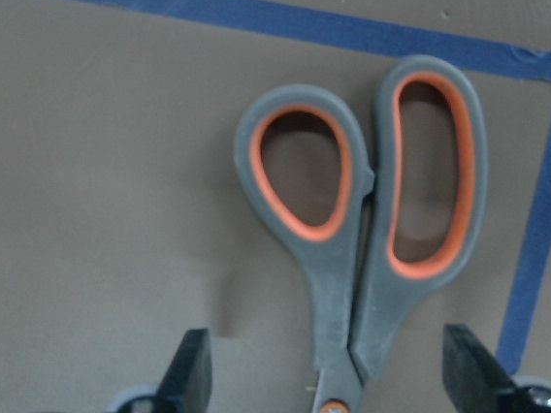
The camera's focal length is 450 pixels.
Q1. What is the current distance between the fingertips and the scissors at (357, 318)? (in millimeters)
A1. 18mm

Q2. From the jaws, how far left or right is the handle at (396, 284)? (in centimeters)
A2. right 2.3cm

